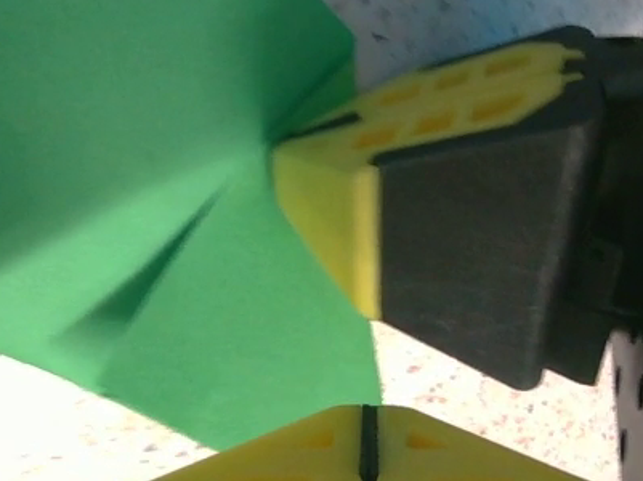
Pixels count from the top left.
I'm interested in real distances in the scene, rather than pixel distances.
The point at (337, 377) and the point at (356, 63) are 8.5 cm apart.
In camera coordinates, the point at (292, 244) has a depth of 15.4 cm.
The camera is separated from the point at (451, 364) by 19.6 cm.
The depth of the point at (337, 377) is 17.4 cm.
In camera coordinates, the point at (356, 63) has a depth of 14.6 cm.
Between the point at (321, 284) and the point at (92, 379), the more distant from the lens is the point at (321, 284).
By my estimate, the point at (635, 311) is 11.1 cm from the camera.
